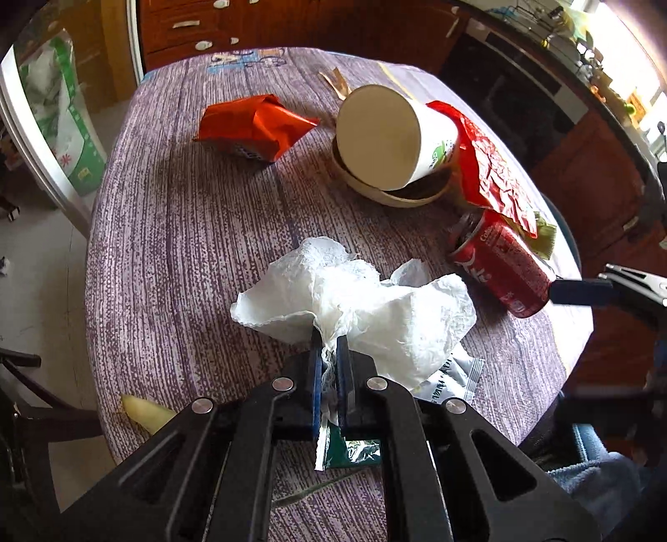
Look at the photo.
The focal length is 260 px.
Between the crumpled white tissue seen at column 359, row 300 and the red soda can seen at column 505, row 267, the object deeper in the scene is the red soda can.
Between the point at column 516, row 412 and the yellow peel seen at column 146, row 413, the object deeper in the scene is the point at column 516, row 412.
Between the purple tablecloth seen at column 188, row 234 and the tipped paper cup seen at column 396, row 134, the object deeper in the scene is the purple tablecloth.
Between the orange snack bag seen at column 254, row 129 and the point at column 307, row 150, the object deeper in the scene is the point at column 307, row 150.
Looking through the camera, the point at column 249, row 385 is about 13 cm away.
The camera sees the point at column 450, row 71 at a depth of 75 cm.
